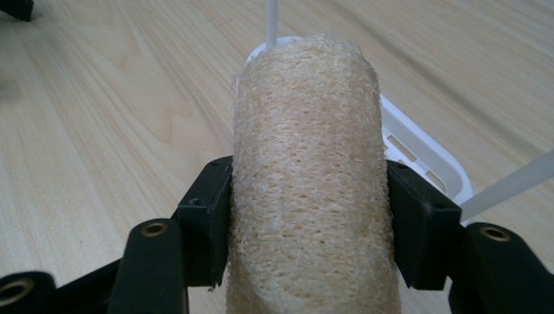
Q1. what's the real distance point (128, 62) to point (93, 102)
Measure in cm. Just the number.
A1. 4.2

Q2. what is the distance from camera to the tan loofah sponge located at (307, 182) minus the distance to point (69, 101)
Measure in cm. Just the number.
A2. -13.6

